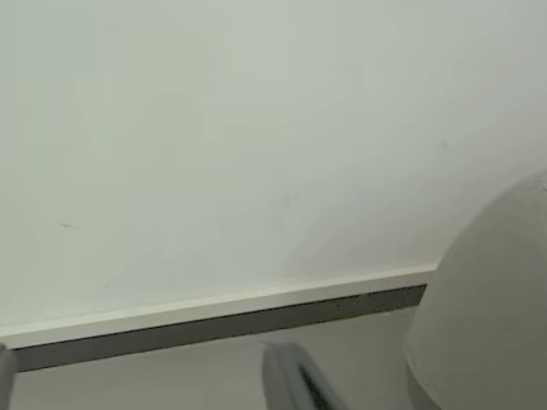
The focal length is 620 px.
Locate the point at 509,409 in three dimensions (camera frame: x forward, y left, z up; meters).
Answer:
(0.568, -0.203, -0.178)

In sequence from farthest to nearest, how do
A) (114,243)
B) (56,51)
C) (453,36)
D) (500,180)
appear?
(500,180), (453,36), (114,243), (56,51)

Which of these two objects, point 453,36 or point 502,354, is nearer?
point 502,354

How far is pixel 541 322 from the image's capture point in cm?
54.5

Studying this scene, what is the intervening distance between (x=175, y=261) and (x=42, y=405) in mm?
232

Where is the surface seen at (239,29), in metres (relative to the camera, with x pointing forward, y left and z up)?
(0.640, 0.035, 0.167)

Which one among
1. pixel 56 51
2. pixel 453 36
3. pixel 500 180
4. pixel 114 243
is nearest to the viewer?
pixel 56 51

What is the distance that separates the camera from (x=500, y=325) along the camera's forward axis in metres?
0.577

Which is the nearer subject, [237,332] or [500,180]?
[237,332]

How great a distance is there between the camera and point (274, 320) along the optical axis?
2.793ft

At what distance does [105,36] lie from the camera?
1.884ft

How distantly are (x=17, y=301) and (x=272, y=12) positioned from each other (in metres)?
0.400

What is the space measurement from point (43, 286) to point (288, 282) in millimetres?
327

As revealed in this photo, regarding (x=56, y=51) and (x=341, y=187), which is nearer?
(x=56, y=51)

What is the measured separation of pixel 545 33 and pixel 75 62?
0.560 metres

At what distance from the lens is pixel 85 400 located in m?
0.675

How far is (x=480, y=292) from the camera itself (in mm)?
599

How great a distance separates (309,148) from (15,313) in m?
0.384

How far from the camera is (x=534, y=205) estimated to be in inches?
23.15

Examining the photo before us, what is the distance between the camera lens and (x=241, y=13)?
0.634 meters

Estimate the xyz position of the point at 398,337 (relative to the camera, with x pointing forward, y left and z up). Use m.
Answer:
(0.896, -0.171, -0.185)

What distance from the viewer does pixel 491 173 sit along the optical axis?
0.921 m

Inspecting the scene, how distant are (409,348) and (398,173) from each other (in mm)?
243
